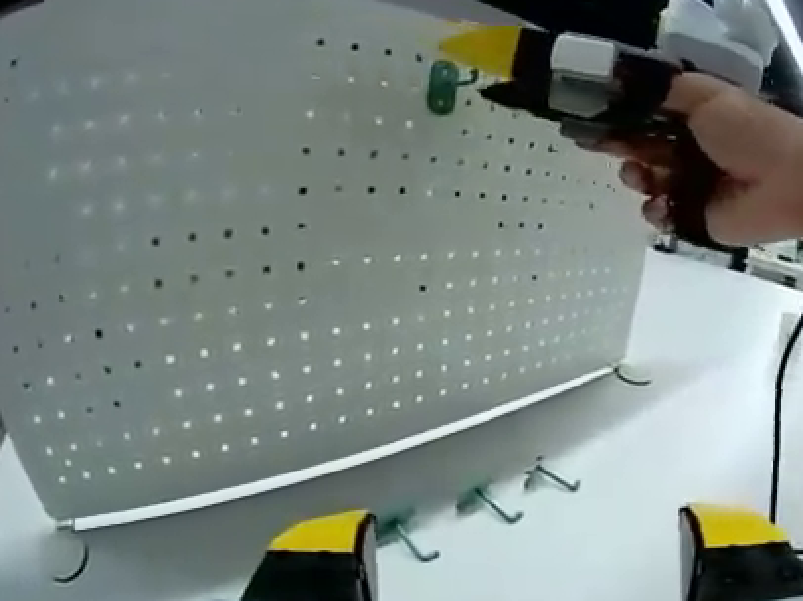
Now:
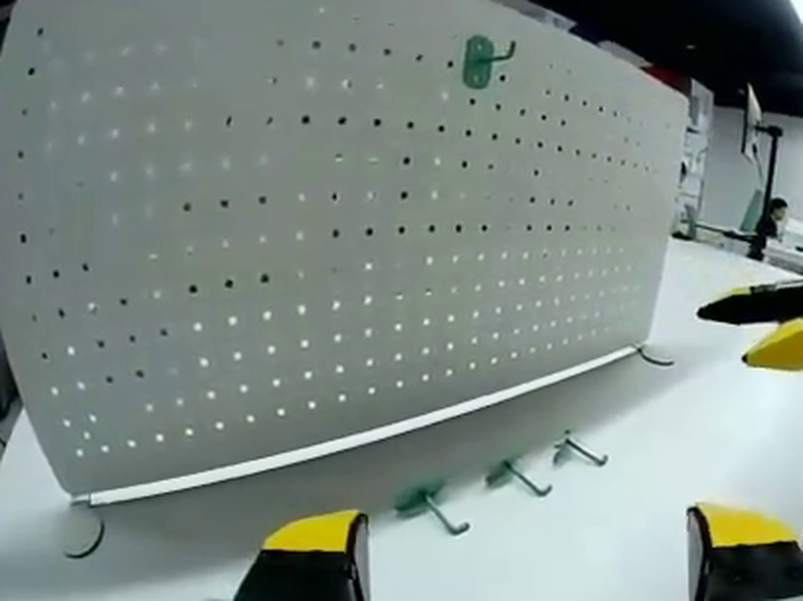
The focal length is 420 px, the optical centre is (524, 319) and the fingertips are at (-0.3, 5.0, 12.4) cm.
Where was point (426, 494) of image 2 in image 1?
[396, 522]
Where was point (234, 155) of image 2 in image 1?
[210, 186]
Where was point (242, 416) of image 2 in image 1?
[217, 444]
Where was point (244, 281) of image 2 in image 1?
[218, 312]
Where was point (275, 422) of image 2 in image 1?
[250, 450]
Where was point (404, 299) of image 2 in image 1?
[372, 328]
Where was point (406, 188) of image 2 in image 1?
[375, 216]
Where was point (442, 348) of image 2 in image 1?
[411, 376]
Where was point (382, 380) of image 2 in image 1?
[353, 408]
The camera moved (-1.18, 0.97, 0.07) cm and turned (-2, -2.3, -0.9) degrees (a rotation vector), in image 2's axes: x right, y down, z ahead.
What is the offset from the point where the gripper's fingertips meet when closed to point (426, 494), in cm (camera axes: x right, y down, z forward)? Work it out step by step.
In image 1: (396, 522)
Lens distortion: too large to triangulate
Depth by eye: about 27.8 cm
Right of the camera: about -7.0 cm
Down from the camera: about 12.6 cm
Offset = (right, down, depth) - fingertips = (-7.0, 12.6, 27.8) - (-0.3, 5.0, 12.4) = (-6.7, 7.6, 15.4) cm
Between the fingers? no
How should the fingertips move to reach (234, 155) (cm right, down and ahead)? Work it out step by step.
In image 1: (210, 186)
Lens distortion: too large to triangulate
Depth by eye: about 19.5 cm
Right of the camera: about -17.6 cm
Down from the camera: about -10.0 cm
Offset = (right, down, depth) - fingertips = (-17.6, -10.0, 19.5) - (-0.3, 5.0, 12.4) = (-17.3, -15.0, 7.1) cm
Between the fingers? no
